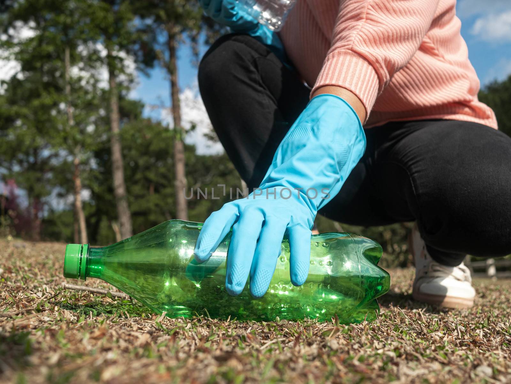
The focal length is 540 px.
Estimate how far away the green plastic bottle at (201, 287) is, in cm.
53.1
